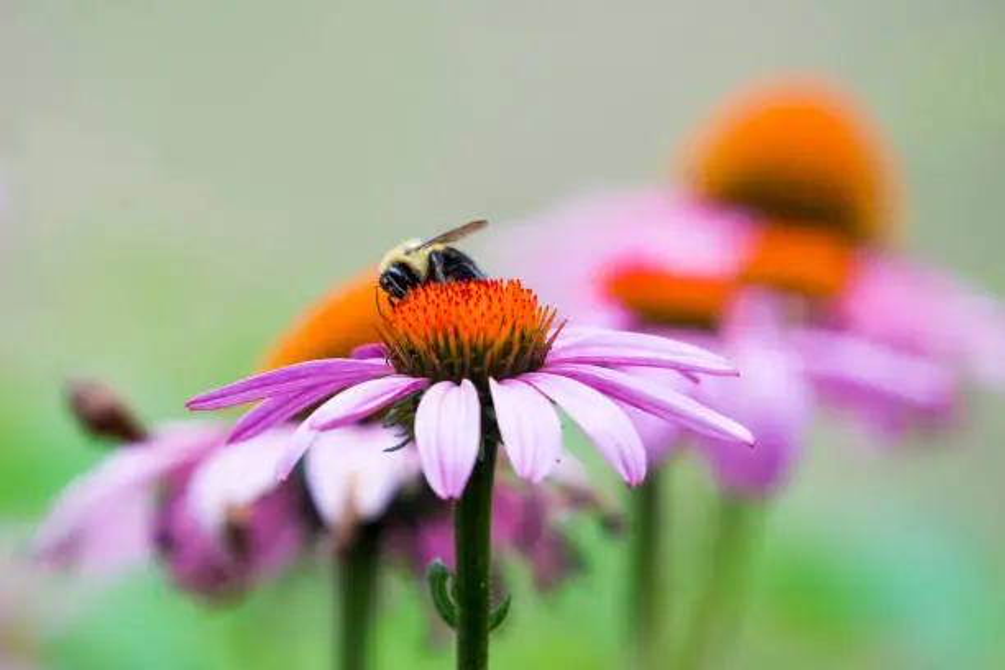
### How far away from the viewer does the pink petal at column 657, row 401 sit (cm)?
31.9 cm.

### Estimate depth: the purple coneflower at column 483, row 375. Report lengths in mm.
Roughly 334 mm.

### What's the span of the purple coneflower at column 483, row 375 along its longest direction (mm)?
Roughly 76 mm at its longest.

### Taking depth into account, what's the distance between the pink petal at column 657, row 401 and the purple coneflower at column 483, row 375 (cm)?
Around 2.8 cm, point to point.

